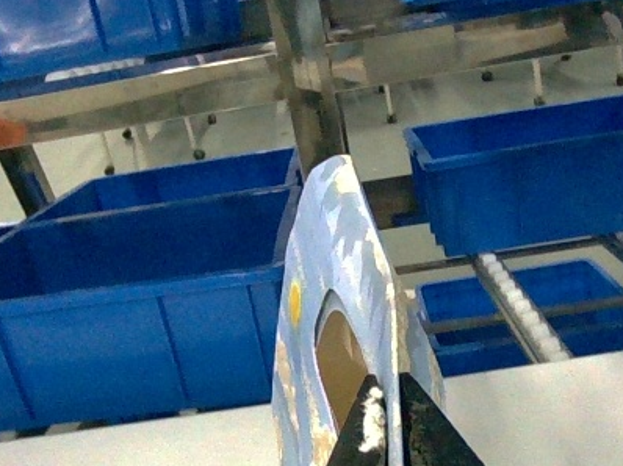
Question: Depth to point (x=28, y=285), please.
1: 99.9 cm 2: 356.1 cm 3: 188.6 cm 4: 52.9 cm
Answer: 1

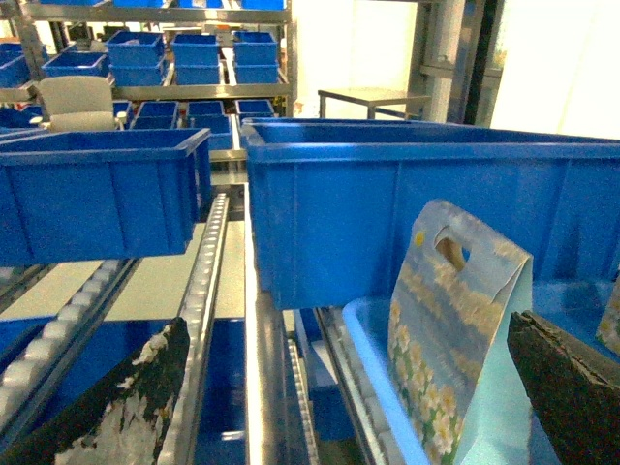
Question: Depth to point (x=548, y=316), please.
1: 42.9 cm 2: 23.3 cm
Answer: 1

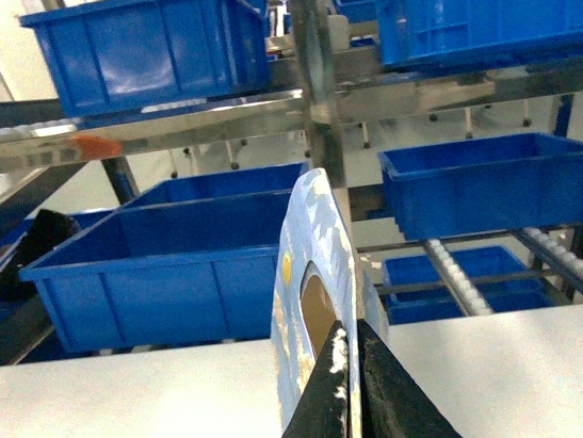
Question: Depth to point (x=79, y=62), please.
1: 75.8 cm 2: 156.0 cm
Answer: 1

